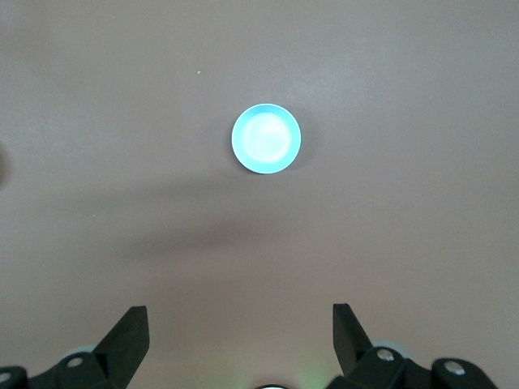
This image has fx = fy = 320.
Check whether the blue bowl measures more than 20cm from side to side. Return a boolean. False
